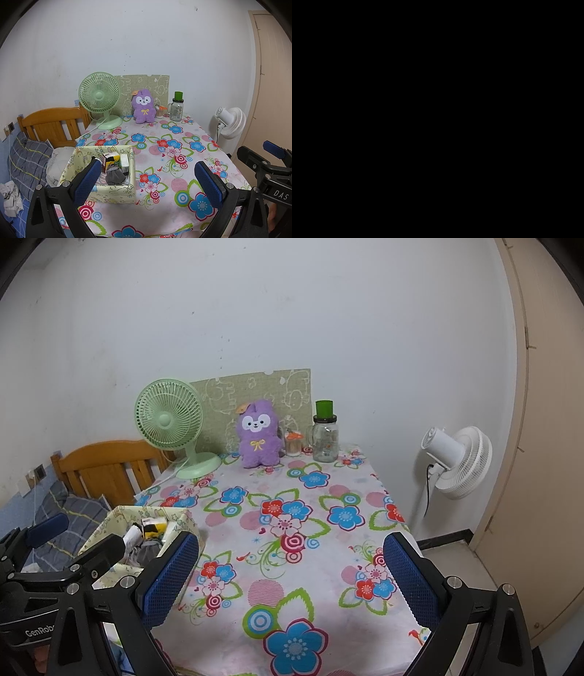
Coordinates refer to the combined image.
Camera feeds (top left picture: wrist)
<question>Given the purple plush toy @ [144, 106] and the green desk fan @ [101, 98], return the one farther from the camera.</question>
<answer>the purple plush toy</answer>
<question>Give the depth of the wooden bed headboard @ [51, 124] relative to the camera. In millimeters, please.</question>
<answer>695 millimeters</answer>
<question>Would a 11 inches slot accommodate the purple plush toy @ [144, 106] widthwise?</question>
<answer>yes</answer>
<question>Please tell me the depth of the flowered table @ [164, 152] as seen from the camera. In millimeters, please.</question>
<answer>466 millimeters</answer>
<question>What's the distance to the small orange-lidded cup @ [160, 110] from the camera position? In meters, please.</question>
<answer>0.732 meters</answer>
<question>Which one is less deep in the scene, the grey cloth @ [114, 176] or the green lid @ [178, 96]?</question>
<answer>the grey cloth</answer>
